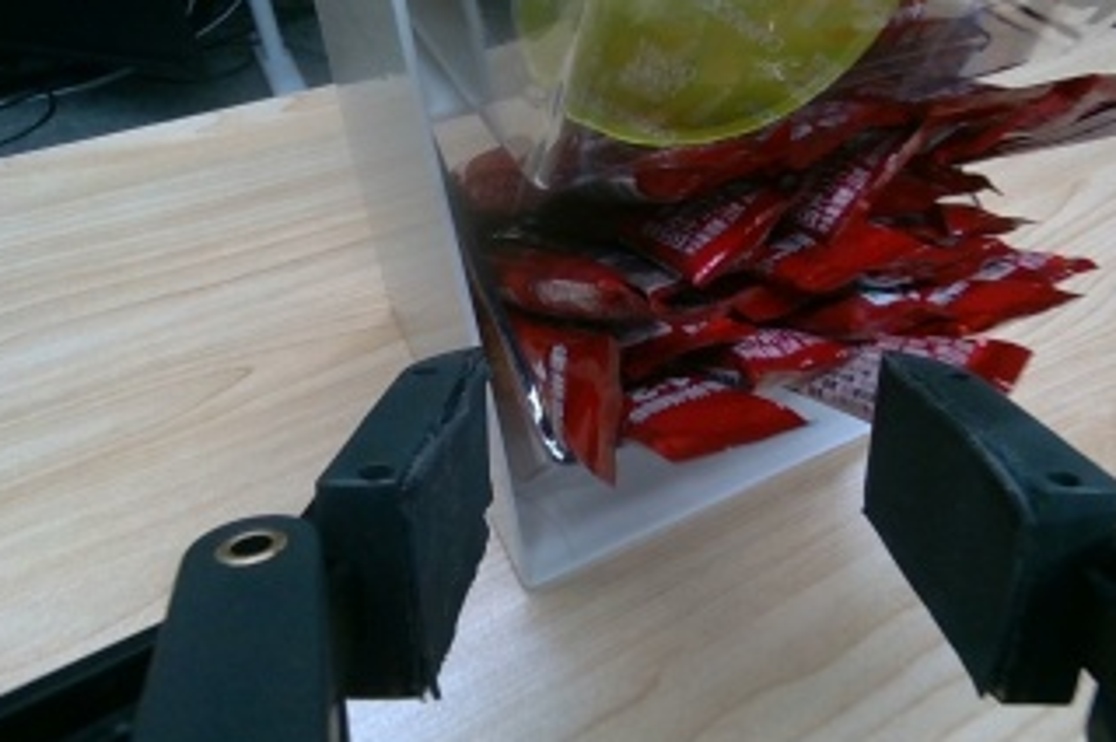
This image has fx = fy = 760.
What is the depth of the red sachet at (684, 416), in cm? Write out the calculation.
True size: about 2.5 cm
Endpoints: (623, 432), (759, 398)
Size in the image = sqrt((759 - 623)^2 + (432 - 398)^2) = 140 px
Distance from the camera = focal length * true size / size in the image = 760 * 2.5 / 140 = 13.6 cm
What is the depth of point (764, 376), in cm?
14.0
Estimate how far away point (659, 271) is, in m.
0.148
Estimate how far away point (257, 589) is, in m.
0.064
